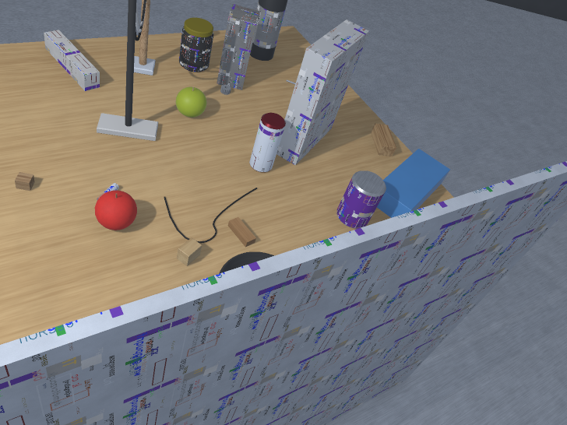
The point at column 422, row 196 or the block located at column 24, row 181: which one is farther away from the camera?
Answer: the point at column 422, row 196
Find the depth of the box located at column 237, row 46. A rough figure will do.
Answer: 1.3 metres
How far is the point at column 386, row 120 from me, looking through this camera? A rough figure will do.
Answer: 2.6 metres
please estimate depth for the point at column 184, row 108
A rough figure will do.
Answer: 1.2 metres
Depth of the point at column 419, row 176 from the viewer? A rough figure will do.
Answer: 1.2 metres
